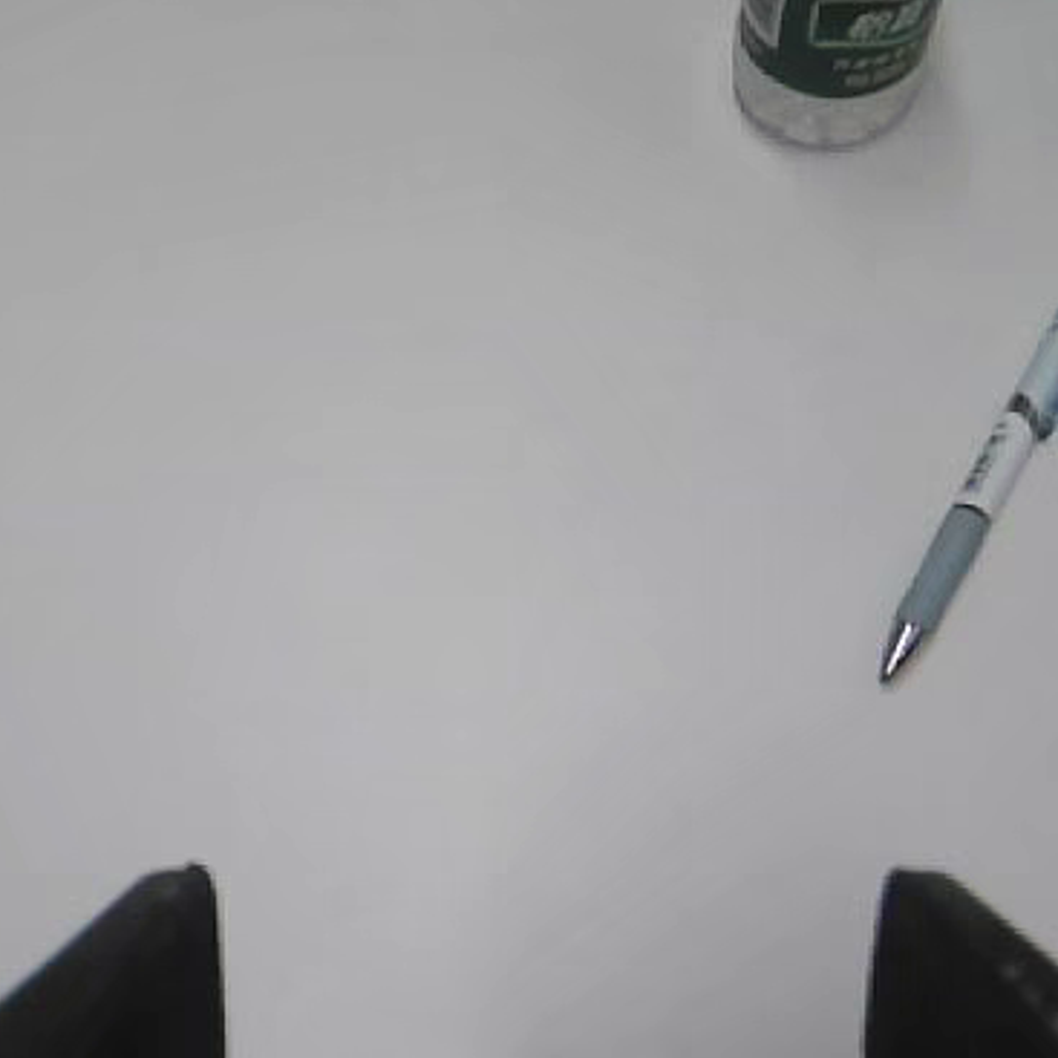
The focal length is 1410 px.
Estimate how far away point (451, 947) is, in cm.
36.2
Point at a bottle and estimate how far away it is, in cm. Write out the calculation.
Position in the image: (831, 44)
Endpoints: (733, 49), (923, 49)
Apparent size = 923 - 733 = 190 px
Physical size ≈ 5.6 cm
Depth = focal length · physical size / apparent size = 1410 · 5.6 / 190 = 41.6 cm
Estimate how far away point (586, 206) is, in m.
0.45
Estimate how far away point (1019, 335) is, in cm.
42.4
